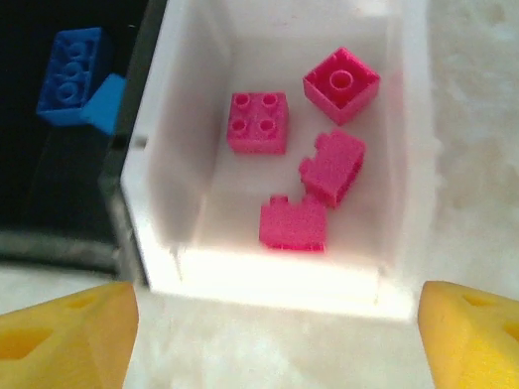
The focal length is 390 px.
Query: To slip past the blue lego located at (80, 59) without contact, should the gripper travel along the right or left part of the frame?
Result: Right
Query: Assuming x increases rightward, does the blue lego located at (80, 59) have a larger x-coordinate than the image's centre pixel?
Result: No
Query: If someone viewed this photo upside down, would the magenta pink lego located at (327, 175) look higher than the blue lego located at (80, 59) to them?
Result: Yes
